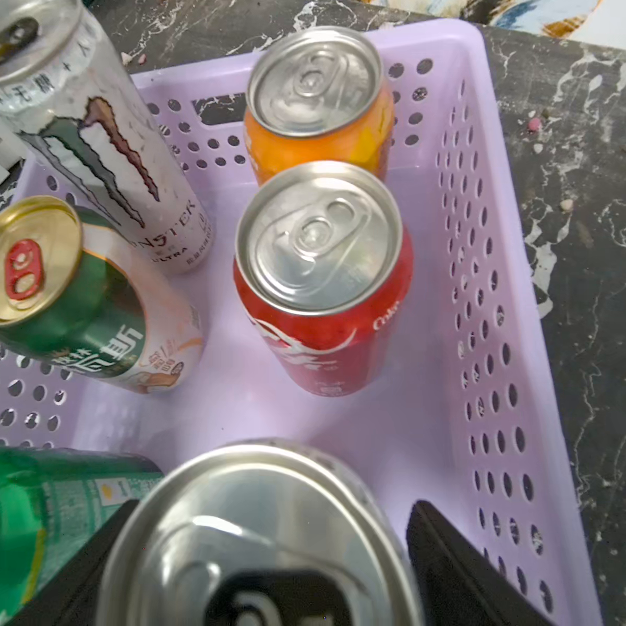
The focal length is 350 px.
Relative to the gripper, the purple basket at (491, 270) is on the right.
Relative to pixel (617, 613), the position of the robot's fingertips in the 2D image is higher.
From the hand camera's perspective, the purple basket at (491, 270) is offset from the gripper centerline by 4 centimetres up.
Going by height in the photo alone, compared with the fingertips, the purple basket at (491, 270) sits higher.
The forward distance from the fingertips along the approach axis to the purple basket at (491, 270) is 8 centimetres.
